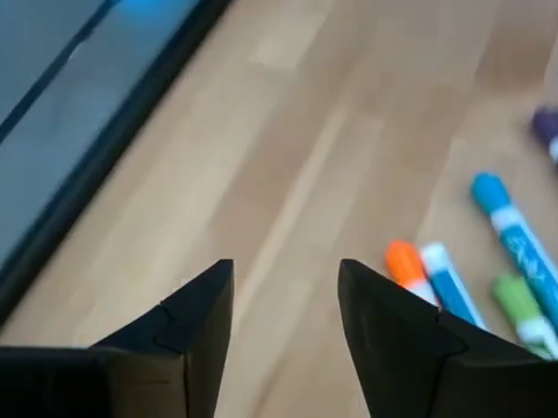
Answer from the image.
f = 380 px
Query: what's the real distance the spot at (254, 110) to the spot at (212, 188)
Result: ~8.1 centimeters
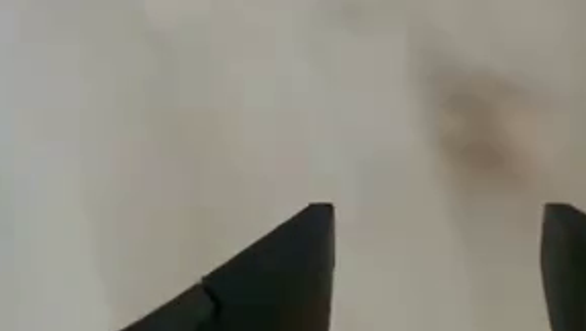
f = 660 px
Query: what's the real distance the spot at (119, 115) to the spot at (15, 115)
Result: ~4.5 centimeters
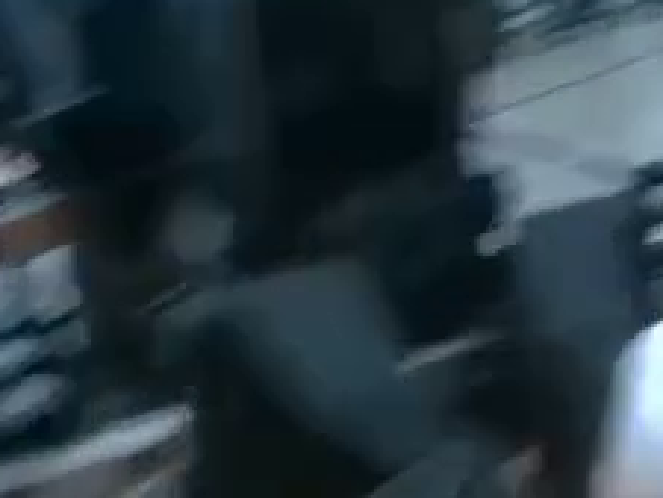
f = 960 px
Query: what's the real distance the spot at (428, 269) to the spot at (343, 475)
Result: ~5.4 centimeters
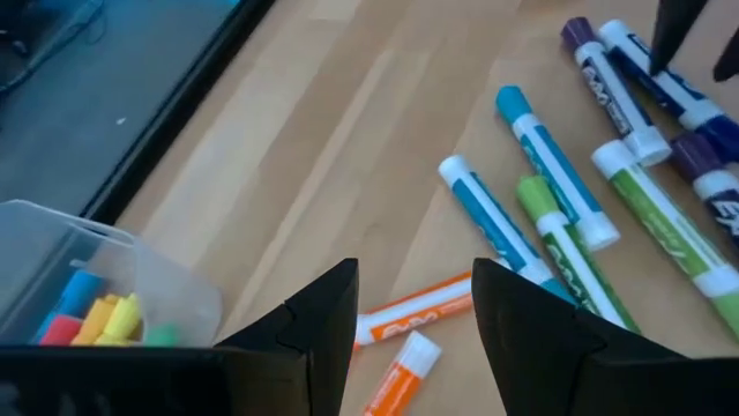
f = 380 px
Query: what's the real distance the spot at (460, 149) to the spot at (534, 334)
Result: ~20.2 centimeters
